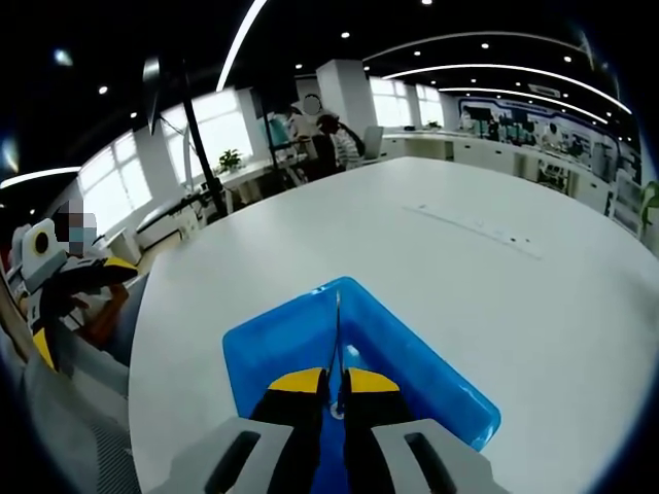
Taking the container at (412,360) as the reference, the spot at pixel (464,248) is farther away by 0.150m.
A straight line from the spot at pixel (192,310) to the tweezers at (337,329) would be 0.230m long.
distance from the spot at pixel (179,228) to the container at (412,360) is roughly 0.628m
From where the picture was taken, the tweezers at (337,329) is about 0.198m away.
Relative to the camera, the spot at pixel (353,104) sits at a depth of 3.012m.
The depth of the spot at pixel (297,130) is 2.118m.
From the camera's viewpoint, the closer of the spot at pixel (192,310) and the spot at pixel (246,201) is the spot at pixel (192,310).
